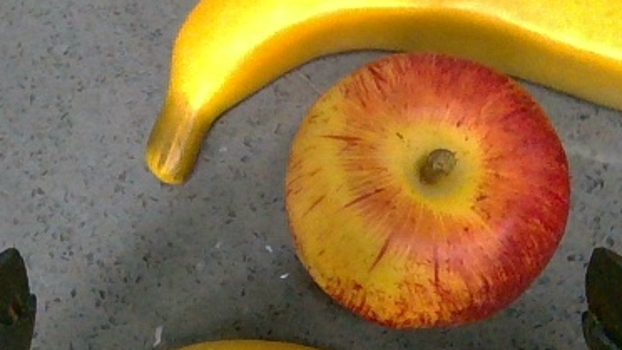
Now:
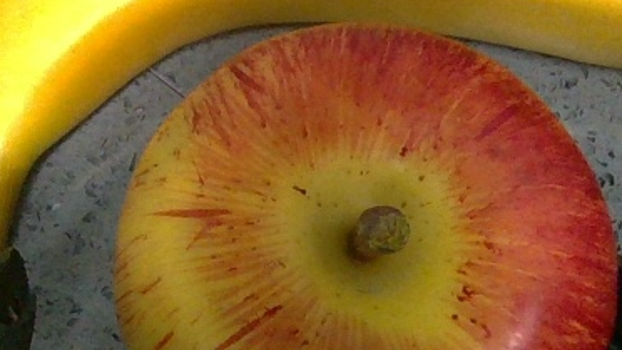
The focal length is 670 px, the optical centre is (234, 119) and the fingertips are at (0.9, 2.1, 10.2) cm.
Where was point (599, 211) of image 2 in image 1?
[560, 169]
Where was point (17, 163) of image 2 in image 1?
[207, 116]
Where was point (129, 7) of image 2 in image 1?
[296, 26]
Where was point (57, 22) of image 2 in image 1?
[249, 30]
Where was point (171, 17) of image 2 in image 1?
[319, 36]
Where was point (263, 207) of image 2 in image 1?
[379, 140]
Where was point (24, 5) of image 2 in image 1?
[229, 16]
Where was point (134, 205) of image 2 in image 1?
[308, 132]
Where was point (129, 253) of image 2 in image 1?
[303, 156]
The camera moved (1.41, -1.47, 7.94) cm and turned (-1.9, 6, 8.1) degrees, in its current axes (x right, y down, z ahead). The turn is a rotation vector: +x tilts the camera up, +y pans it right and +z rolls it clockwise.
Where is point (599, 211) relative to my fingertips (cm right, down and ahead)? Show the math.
In image 1: (560, 169)
Lens distortion: small
Without the rotation = (560, 169) rotated by (1.9, -6, -8.1) degrees = (479, 106)
Disparity in x = 479 - 599 = -120 px
Pixels from centre = 479 - 234 = 245 px
Depth = (focal length * move right - pixels from centre * move ahead) / disparity = (670 * 1.41 - 245 * 7.94) / (-120) = (944.7 - 1945.3) / (-120) = -1000.6 / (-120) = 8.3 cm
Right of the camera = (x - centre x) * depth / focal length = (599 - 234) * 8.3 / 670 = 4.5 cm
Down from the camera = (y - centre y) * depth / focal length = (211 - 119) * 8.3 / 670 = 1.1 cm
From the fingertips = (right, down, depth) - fingertips = (4.5, 1.1, 8.3) - (0.9, 2.1, 10.2) = (3.6, -1.0, -1.9) cm
Would closing now pinch that exact spot? no
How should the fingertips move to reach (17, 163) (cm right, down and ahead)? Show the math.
In image 1: (207, 116)
Lens distortion: small
Without the rotation = (207, 116) rotated by (1.9, -6, -8.1) degrees = (135, 103)
Disparity in x = 135 - 17 = 118 px
Pixels from centre = 135 - 234 = -99 px
Depth = (focal length * move right - pixels from centre * move ahead) / disparity = (670 * 1.41 - (-99) * 7.94) / 118 = (944.7 - (-786.06)) / 118 = 1730.76 / 118 = 14.7 cm
Right of the camera = (x - centre x) * depth / focal length = (17 - 234) * 14.7 / 670 = -4.8 cm
Down from the camera = (y - centre y) * depth / focal length = (163 - 119) * 14.7 / 670 = 1.0 cm
From the fingertips = (right, down, depth) - fingertips = (-4.8, 1.0, 14.7) - (0.9, 2.1, 10.2) = (-5.7, -1.1, 4.5) cm
Would closing now pinch that exact spot? no
